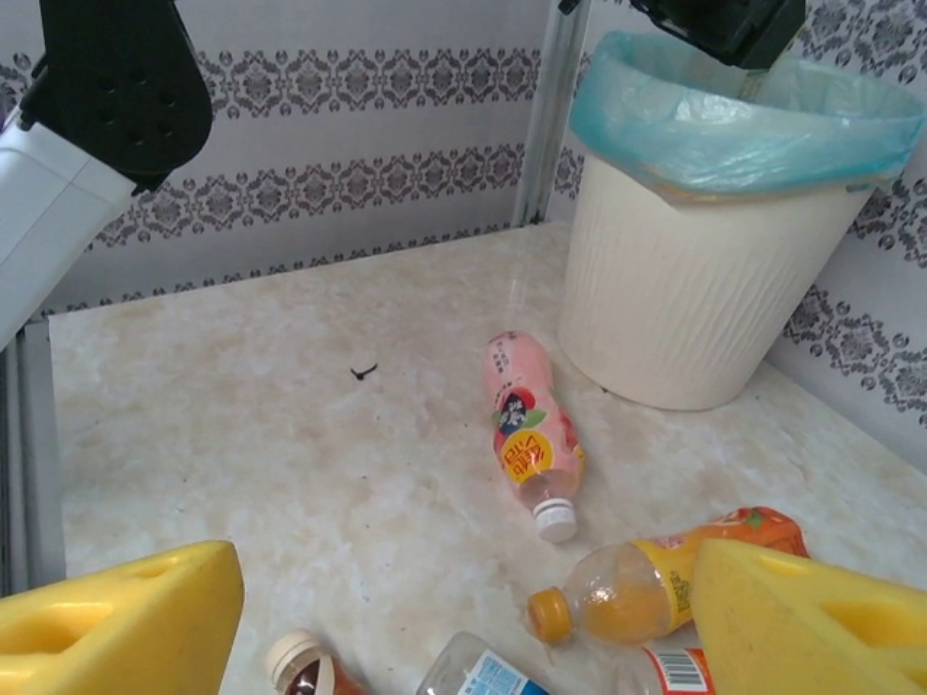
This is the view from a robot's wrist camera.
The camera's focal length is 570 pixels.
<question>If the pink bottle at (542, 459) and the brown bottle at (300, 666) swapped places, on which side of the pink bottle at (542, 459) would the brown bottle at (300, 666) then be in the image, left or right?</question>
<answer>right</answer>
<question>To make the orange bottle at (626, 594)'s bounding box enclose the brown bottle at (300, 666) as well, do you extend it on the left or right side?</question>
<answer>left</answer>
